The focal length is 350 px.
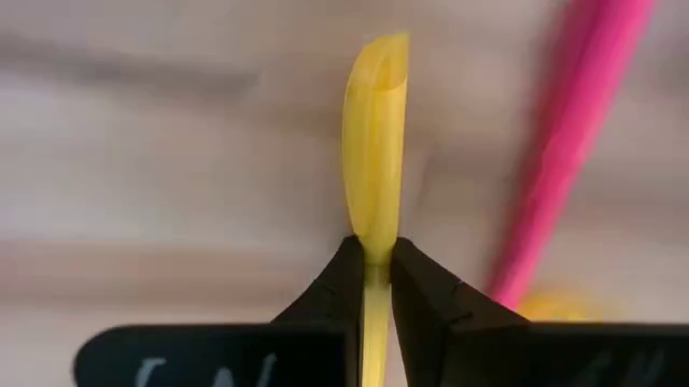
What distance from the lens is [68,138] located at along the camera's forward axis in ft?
0.303

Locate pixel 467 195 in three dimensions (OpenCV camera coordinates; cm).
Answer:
(3.9, 0.0, 11.2)

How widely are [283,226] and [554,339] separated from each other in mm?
84

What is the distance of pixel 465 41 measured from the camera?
0.095 m

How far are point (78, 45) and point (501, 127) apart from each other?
116 mm

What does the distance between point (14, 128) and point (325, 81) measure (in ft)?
0.270

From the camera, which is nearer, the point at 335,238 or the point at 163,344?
the point at 163,344

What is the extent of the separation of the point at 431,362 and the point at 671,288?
13.1 centimetres

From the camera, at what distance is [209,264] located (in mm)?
110

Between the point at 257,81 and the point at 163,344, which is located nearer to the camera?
the point at 163,344

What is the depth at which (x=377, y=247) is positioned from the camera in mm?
103

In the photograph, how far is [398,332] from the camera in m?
0.091

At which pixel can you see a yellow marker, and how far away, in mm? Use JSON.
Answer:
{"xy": [376, 152], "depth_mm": 95}

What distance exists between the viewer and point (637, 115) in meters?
0.109

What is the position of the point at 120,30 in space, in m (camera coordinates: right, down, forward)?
(-0.056, -0.041, 0.085)

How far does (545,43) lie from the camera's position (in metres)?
0.097

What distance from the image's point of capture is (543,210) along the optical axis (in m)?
0.114

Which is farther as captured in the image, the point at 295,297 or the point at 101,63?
the point at 295,297
